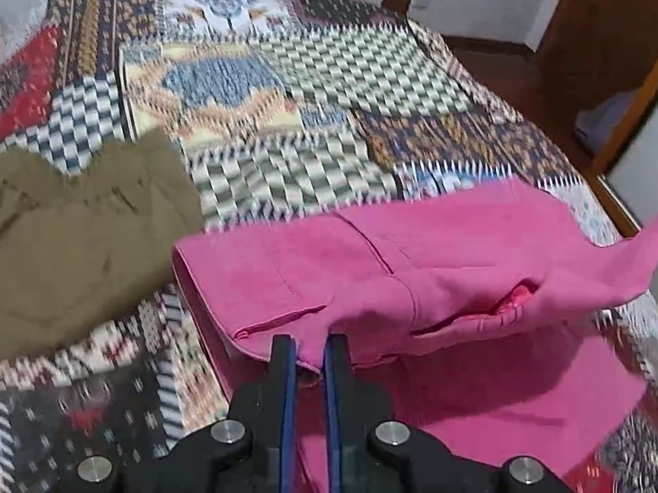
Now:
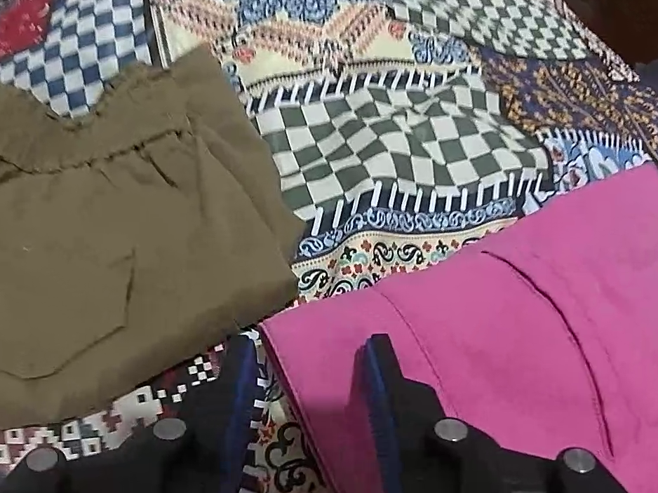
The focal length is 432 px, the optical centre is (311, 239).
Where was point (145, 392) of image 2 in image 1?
[110, 324]
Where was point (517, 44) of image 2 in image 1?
[402, 106]
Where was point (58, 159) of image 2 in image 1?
[62, 198]
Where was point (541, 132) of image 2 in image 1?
[397, 166]
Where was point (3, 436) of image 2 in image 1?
[14, 364]
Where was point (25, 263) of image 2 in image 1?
[41, 255]
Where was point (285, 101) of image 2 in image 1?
[211, 160]
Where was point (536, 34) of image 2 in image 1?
[422, 96]
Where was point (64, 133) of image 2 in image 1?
[66, 184]
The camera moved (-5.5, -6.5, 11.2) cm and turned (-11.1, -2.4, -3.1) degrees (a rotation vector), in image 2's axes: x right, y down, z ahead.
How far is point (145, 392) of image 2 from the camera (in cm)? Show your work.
In image 1: (110, 324)
Lens distortion: too large to triangulate
Depth by eye ~ 16.6 cm
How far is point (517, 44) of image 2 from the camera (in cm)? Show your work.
In image 1: (402, 106)
Lens distortion: too large to triangulate
Depth by eye ~ 35.8 cm
